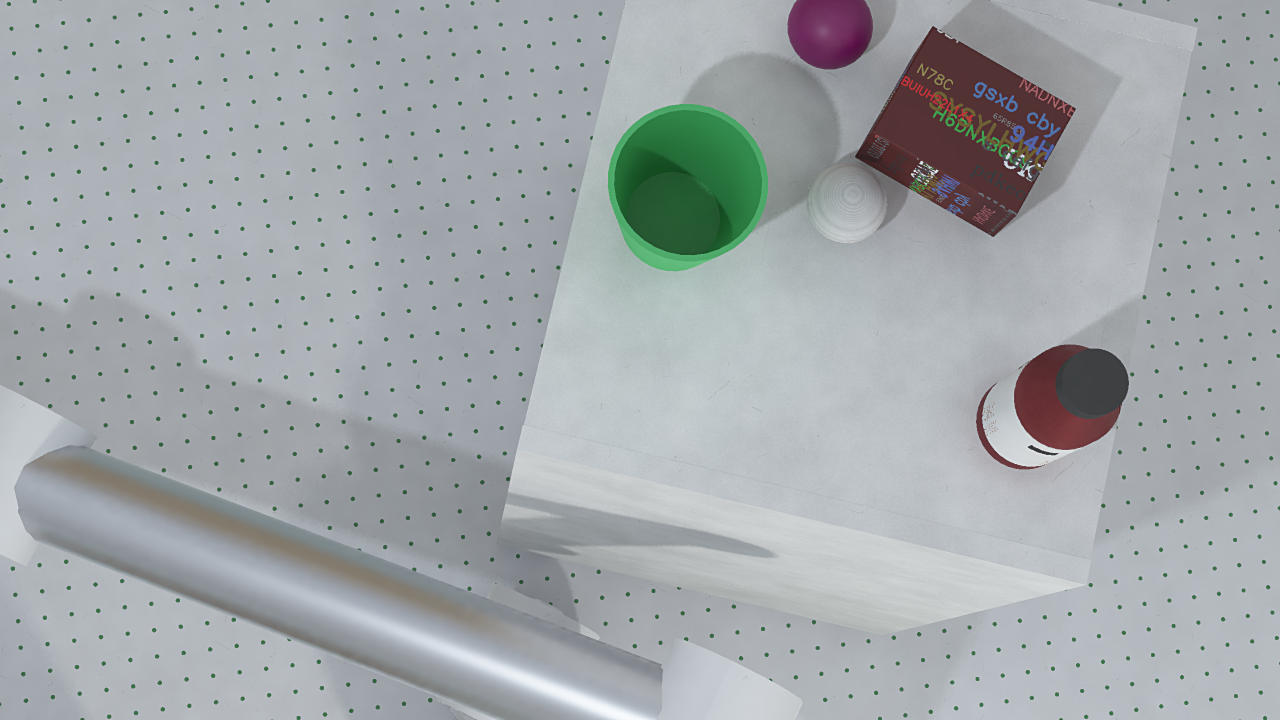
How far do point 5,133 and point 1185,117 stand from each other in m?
0.884

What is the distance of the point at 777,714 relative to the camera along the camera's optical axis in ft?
4.531

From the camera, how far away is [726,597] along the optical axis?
1.812 metres

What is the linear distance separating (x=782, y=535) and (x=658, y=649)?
499 mm

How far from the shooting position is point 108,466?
1469 mm

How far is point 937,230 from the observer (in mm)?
1258

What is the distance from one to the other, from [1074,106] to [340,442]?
72.5cm

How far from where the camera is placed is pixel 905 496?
123.6cm

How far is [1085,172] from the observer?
1.268m

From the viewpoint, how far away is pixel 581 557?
69.27 inches

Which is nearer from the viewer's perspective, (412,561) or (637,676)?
(637,676)

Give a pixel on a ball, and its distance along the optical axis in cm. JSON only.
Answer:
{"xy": [846, 202], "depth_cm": 121.6}

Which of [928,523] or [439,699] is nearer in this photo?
[928,523]

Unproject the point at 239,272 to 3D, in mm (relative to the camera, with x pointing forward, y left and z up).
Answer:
(1831, 294, 64)

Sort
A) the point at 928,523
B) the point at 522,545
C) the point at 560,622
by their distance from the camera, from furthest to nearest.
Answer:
the point at 522,545 → the point at 560,622 → the point at 928,523

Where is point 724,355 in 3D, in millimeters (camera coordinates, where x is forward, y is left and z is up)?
(1240, -42, 2)

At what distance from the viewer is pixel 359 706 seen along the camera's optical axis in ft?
5.872

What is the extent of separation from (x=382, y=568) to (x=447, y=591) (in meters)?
0.041
